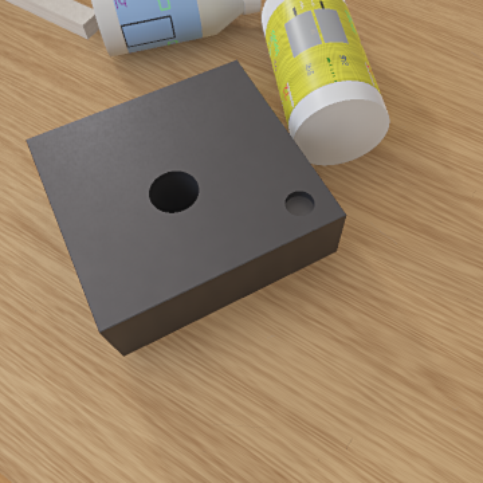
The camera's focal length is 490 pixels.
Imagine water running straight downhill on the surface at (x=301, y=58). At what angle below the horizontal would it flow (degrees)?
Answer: 36
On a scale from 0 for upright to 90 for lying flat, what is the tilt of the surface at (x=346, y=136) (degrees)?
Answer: 0
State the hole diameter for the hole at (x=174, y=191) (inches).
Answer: 1.1
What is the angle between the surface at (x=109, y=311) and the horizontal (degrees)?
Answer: 0
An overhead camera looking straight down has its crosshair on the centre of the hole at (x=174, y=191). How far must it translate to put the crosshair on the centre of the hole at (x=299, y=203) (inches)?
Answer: 2.8
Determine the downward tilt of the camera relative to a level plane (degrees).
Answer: 62
